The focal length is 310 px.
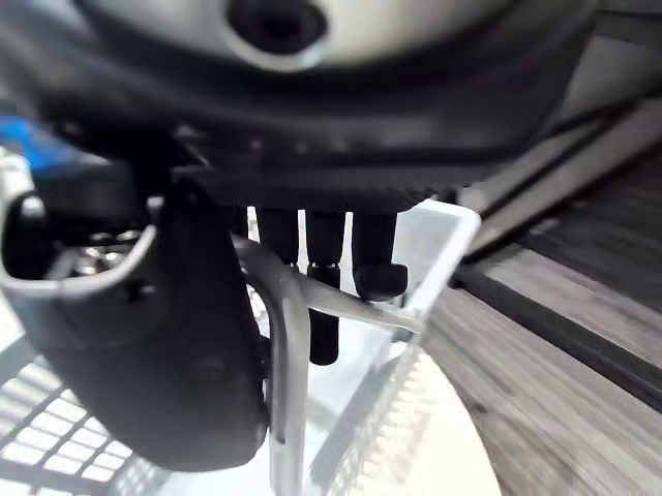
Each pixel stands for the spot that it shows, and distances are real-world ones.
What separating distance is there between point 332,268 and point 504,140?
3.03 inches

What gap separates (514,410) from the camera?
0.588 metres

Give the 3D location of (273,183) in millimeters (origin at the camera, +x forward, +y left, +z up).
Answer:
(65, 13, 14)

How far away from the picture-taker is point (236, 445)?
0.076 meters

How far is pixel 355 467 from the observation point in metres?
0.164

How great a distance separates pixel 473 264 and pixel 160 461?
89.6 cm

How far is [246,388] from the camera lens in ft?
0.234

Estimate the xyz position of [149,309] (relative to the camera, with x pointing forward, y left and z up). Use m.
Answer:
(0.051, 0.031, -0.009)

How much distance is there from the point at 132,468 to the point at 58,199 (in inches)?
8.48

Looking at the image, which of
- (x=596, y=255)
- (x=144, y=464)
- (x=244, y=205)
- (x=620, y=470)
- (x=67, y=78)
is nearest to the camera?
(x=67, y=78)

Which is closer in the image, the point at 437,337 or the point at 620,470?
the point at 620,470

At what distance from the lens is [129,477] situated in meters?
0.195

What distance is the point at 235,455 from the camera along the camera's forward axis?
7.7 centimetres

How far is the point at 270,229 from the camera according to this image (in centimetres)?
11.8

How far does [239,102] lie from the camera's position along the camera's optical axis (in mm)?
47

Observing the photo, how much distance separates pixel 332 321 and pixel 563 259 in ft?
2.808

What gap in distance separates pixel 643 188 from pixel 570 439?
2.316 ft

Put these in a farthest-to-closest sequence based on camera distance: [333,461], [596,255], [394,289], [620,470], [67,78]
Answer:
1. [596,255]
2. [620,470]
3. [333,461]
4. [394,289]
5. [67,78]

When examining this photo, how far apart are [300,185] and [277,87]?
0.021 meters

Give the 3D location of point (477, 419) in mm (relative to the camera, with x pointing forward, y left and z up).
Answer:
(600, -269, -322)

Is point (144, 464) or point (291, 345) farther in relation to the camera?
point (144, 464)

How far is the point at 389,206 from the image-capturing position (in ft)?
0.253

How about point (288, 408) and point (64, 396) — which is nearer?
point (288, 408)
